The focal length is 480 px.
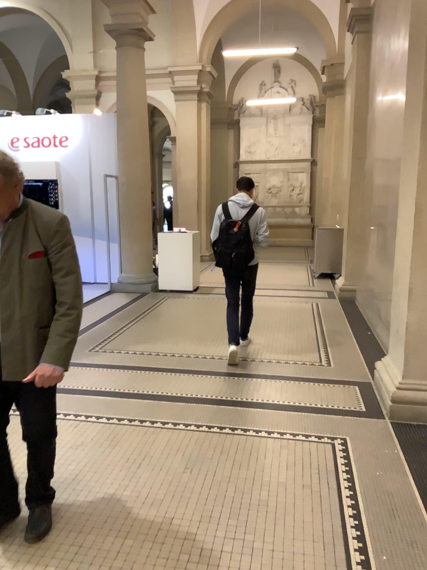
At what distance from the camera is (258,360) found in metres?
4.53

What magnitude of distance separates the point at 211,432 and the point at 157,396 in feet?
2.38

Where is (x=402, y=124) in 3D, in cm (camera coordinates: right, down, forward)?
(139, -117, 352)

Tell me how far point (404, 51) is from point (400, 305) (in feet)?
6.04

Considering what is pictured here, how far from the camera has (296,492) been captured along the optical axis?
98.7 inches

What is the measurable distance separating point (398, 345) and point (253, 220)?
68.2 inches

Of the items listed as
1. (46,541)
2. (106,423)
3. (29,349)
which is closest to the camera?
(29,349)

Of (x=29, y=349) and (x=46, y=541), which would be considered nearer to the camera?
(x=29, y=349)

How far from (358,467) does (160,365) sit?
2.18 metres

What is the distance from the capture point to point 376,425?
3248 millimetres

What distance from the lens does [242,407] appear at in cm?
355

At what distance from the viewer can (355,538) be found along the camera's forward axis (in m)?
2.16

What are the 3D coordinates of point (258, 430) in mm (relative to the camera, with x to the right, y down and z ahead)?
(293, 982, 3191)

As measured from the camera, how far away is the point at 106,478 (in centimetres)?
261

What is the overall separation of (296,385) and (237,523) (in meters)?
1.82

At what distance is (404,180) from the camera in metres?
3.46

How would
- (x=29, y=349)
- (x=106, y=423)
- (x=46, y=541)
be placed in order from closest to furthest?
(x=29, y=349) < (x=46, y=541) < (x=106, y=423)

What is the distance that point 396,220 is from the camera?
3.63m

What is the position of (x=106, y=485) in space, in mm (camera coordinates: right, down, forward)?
(-578, 1084, 2553)

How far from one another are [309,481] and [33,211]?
1980mm

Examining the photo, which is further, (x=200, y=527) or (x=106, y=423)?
(x=106, y=423)

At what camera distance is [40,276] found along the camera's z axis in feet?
6.38
